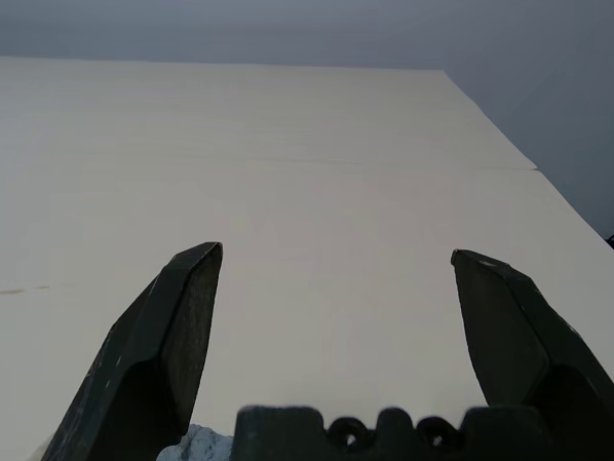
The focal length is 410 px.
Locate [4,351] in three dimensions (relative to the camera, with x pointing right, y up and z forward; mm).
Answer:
(-171, -69, 227)

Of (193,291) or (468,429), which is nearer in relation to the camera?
(468,429)

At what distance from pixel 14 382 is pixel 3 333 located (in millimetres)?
46

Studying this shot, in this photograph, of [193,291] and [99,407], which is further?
[193,291]

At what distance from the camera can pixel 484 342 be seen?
0.103m

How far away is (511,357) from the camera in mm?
90

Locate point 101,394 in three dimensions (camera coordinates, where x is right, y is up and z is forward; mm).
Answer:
(-34, -27, 66)

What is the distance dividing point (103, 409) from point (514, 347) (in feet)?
0.271

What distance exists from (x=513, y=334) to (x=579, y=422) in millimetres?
21

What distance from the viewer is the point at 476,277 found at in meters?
0.109

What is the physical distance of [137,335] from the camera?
0.255 ft

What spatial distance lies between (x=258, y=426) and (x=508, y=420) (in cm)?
3.7

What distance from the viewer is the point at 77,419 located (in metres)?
0.063

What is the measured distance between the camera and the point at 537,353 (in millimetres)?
81

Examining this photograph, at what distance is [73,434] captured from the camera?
0.199 feet

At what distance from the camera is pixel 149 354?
7.4 cm

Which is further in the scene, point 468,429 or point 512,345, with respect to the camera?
point 512,345

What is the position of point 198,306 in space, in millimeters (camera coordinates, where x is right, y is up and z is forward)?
(-27, -19, 100)

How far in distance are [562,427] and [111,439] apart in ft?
0.267

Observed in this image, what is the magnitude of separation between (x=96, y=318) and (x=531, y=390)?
24.1 centimetres

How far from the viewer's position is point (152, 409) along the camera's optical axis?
7.8 centimetres
